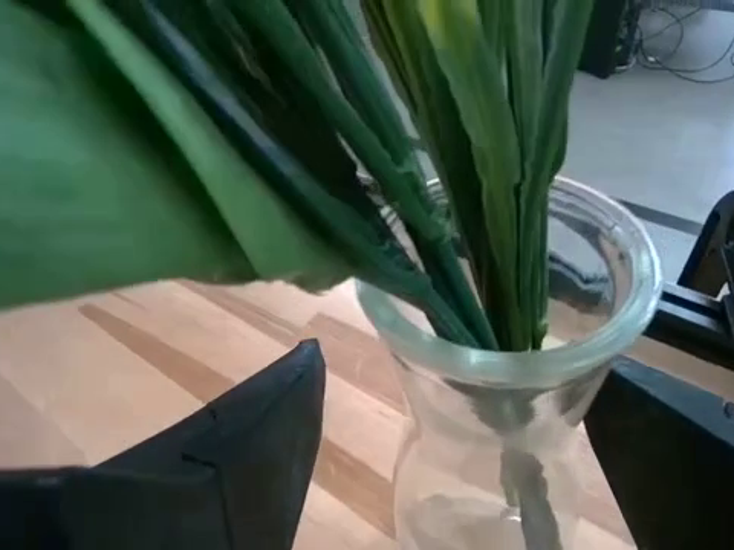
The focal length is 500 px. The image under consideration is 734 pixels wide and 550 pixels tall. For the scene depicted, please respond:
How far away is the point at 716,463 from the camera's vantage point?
0.060 meters

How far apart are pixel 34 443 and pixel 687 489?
0.832 feet

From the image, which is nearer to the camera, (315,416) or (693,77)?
(315,416)

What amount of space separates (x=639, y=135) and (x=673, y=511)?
2188 mm

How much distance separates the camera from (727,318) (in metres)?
0.207

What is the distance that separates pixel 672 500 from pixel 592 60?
2673 millimetres

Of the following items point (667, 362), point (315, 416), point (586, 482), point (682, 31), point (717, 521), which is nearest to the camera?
point (717, 521)

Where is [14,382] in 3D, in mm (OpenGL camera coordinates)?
(-171, -52, -254)

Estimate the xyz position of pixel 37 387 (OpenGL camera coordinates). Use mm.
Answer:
(-157, -54, -250)

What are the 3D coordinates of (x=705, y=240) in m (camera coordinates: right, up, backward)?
(0.185, 0.019, -0.252)

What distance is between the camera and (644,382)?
79mm

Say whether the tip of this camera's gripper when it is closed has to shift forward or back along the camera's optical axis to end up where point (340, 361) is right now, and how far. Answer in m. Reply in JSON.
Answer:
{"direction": "forward", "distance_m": 0.132}

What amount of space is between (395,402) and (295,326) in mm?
70

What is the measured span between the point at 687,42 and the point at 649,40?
175 millimetres

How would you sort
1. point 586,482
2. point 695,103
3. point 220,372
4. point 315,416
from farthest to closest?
point 695,103
point 220,372
point 586,482
point 315,416

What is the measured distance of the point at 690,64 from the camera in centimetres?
221.8

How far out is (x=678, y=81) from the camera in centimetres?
218.1

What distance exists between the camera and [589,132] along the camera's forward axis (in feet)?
6.395

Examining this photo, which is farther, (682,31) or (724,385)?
(682,31)

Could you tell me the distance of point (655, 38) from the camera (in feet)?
7.728

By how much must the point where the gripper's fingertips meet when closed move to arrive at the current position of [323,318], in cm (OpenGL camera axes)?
(-4.3, -0.4, -15.3)

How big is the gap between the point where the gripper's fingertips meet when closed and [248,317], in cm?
18.1

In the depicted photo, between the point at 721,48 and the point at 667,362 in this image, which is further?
the point at 721,48

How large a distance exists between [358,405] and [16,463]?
0.480ft

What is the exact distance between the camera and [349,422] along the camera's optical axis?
0.216m

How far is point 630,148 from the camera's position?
5.993 feet

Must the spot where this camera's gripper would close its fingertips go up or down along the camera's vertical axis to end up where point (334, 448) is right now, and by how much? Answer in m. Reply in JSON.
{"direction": "down", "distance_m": 0.054}
